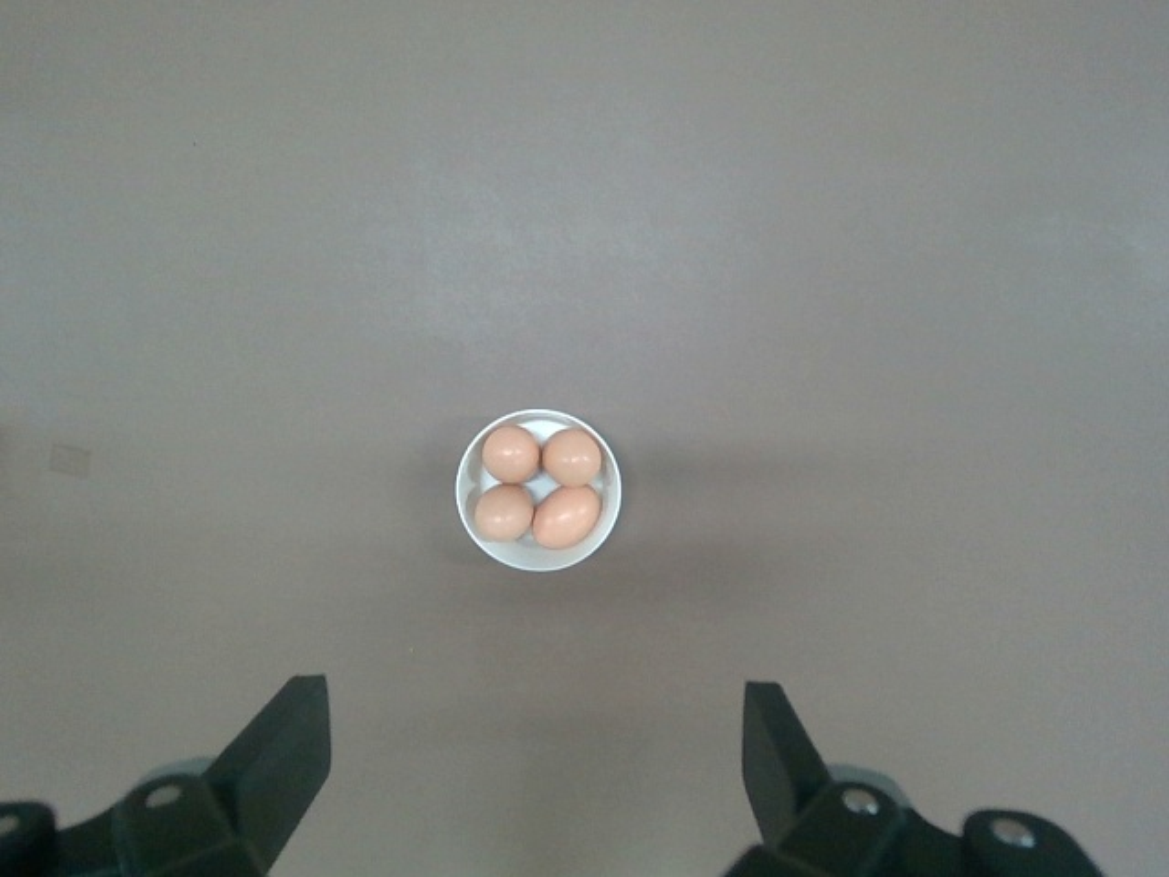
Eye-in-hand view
How wide should I open the fingers to get around the bowl at [525, 556]? A rough figure will do.
0.12 m
Not the length, the width: how wide is the tan-orange egg at [508, 448]? A rough figure will do.
0.04 m
Kindly provide the distance between the bowl at [525, 556] and the tan-orange egg at [508, 448]. A rough figure will do.
0.08 m
I want to know how far the bowl at [525, 556] is from the camera. A rough figure will do.
0.52 m
